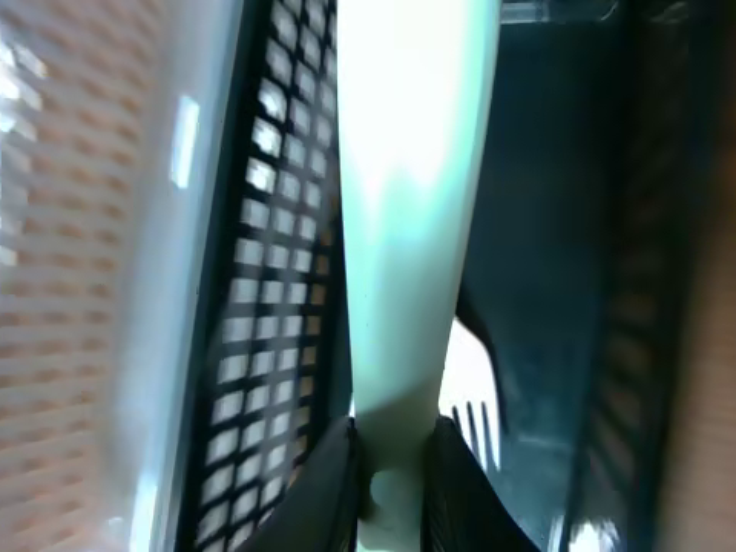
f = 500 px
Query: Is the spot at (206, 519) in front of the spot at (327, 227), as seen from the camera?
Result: Yes
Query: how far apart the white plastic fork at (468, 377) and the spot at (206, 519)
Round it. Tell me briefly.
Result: 4 in or so.
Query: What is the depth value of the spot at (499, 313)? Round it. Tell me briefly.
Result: Close to 8 in.
